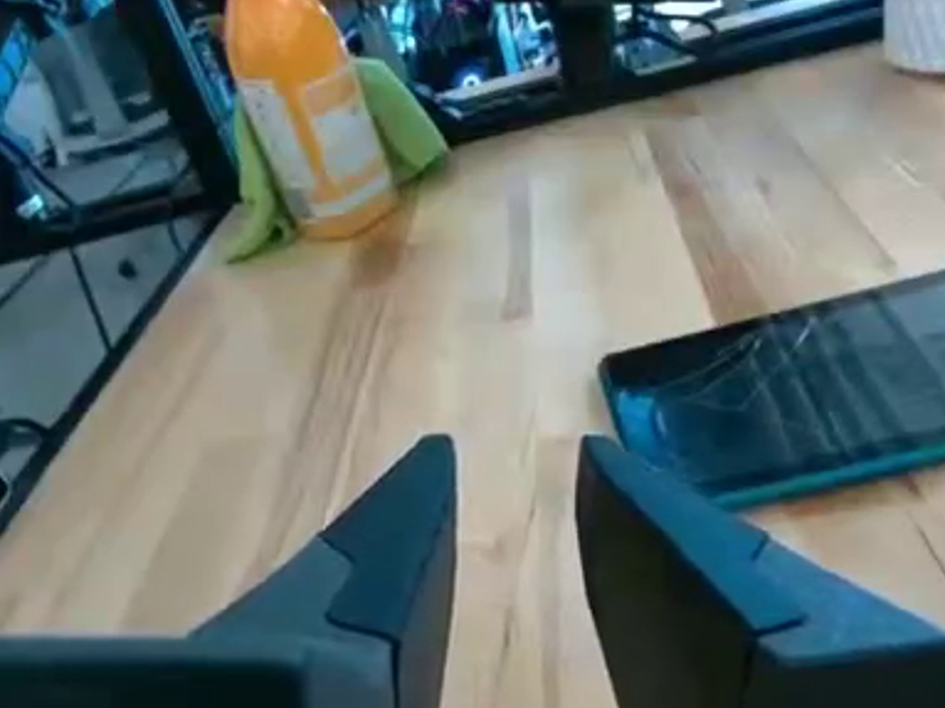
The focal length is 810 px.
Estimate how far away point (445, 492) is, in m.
0.09
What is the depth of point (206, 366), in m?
0.52
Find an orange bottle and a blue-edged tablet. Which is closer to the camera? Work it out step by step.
Orange bottle: at (292, 62), depth ≈ 55.9 cm
Blue-edged tablet: at (933, 368), depth ≈ 32.9 cm
Depths: 32.9 < 55.9
Closer: blue-edged tablet
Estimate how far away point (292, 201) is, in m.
0.62
